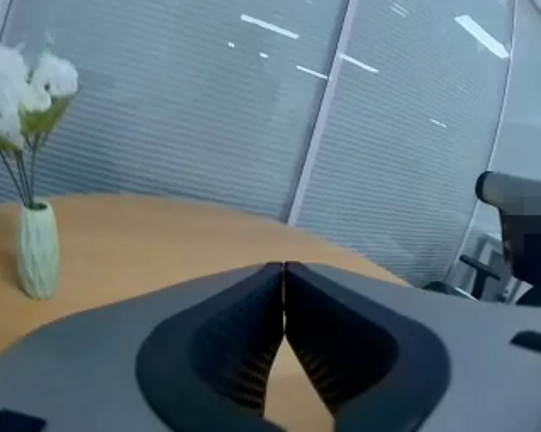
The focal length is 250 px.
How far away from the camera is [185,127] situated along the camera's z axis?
0.724 m

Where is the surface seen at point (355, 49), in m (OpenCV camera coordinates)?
(0.298, -0.563, 0.727)

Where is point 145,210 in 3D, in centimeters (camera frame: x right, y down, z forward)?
(-31.2, -0.2, 61.8)

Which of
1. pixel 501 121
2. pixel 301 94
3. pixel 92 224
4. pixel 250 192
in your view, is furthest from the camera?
pixel 501 121

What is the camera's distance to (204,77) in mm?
671

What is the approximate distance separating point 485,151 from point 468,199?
0.277m

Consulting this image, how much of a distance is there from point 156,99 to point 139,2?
30.0 centimetres

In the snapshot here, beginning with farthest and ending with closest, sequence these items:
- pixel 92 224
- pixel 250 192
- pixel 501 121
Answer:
pixel 501 121 > pixel 250 192 > pixel 92 224

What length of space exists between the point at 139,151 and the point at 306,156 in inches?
21.27

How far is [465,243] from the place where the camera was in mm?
1313

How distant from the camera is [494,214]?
1.325m

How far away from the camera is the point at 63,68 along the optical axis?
0.625 ft

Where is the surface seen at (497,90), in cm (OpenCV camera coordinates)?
(124.0, -59.6, 97.3)

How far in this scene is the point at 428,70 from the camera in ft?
2.707

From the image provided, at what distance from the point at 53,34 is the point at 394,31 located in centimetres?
117.6

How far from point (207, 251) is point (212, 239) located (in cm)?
5.7

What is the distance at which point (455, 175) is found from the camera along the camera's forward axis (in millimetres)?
1084

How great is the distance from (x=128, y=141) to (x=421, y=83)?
1.109m

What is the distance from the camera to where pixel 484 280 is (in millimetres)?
1124

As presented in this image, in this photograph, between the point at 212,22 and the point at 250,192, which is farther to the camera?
the point at 250,192

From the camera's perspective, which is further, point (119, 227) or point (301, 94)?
point (301, 94)

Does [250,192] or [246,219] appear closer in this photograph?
[246,219]

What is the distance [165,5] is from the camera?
54.9 cm
